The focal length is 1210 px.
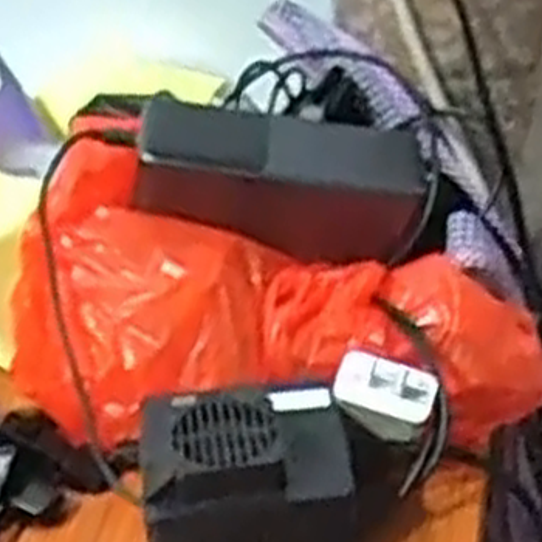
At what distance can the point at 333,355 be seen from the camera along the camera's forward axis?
50.8cm

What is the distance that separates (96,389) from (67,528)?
5.7 cm

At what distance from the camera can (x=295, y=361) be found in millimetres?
507

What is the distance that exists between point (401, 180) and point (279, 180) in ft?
0.18

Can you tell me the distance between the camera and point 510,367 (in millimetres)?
515

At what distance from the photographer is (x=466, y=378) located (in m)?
0.51

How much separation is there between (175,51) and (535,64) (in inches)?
9.21

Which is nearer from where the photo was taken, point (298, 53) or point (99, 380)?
point (99, 380)

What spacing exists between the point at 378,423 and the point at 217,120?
17.9 cm

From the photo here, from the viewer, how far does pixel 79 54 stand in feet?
2.52

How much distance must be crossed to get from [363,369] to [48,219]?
0.16 meters

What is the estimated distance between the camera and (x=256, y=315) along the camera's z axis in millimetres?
520

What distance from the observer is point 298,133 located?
0.56 m

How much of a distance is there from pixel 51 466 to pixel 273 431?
112 mm

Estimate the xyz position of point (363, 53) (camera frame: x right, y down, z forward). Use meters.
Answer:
(0.045, -0.107, 0.603)

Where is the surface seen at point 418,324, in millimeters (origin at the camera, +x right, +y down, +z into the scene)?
(63, 23, 520)

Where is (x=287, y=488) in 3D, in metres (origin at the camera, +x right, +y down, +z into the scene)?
(0.006, 0.078, 0.430)

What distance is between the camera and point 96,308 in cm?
50.6

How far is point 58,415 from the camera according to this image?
19.67 inches
